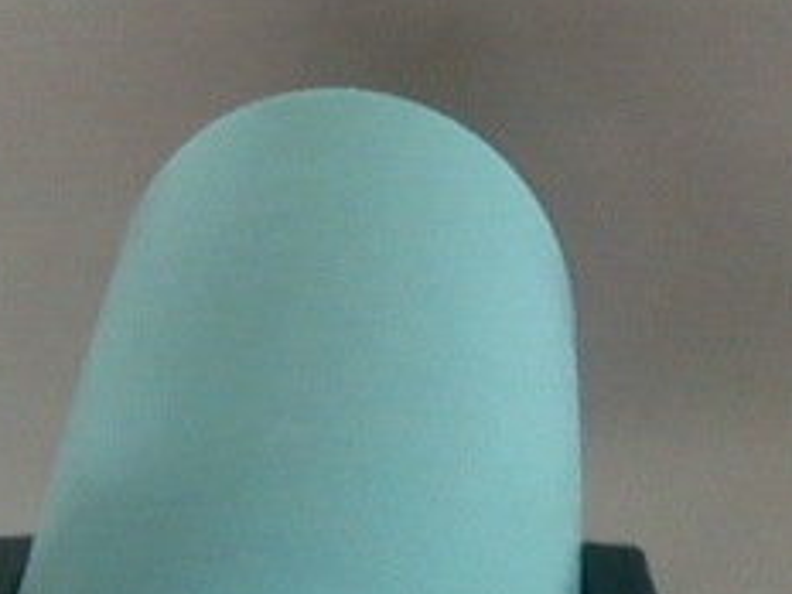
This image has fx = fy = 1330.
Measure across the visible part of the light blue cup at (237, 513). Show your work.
Actual size ≈ 6.2 cm
Edges: (42, 513), (578, 513)
Size in the image = 578 − 42 = 536 px
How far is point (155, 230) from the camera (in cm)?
19.2
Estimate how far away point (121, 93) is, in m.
0.343
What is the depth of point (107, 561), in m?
0.134
